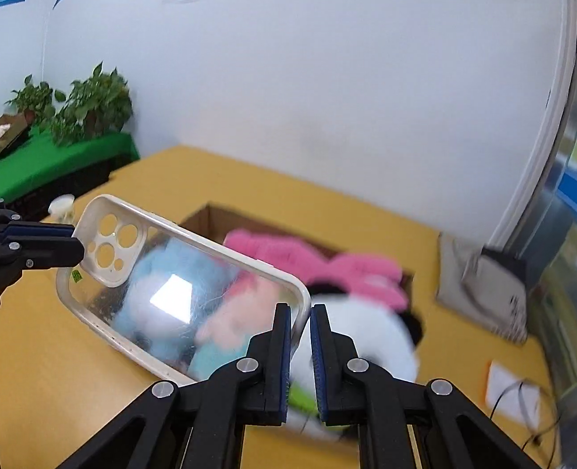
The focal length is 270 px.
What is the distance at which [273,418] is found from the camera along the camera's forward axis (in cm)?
6.2

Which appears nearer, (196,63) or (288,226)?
(288,226)

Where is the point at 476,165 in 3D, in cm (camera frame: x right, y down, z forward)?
(57.4, -21.4, 67.4)

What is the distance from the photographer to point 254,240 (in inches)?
19.56

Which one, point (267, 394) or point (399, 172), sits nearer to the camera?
point (267, 394)

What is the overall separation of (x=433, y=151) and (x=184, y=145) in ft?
3.043

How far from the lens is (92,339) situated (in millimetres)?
330

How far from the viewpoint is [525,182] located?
2.027 feet

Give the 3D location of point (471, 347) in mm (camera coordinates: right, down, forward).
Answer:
(384, 237, 445)

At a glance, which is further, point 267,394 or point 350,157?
point 350,157

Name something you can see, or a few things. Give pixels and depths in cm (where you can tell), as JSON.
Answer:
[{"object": "green stand", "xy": [76, 157], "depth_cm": 85.3}, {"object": "grey bag", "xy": [482, 284], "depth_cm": 53.4}, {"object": "cable", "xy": [495, 406]}, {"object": "phone case", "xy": [175, 289]}]

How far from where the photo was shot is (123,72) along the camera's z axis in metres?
0.952

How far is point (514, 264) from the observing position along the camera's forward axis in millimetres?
615

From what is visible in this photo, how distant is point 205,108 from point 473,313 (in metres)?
1.068

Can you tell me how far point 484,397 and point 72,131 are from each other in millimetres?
1669

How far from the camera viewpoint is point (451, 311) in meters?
0.529

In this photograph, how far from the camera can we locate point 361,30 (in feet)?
2.006

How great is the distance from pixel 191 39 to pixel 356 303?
3.421 ft
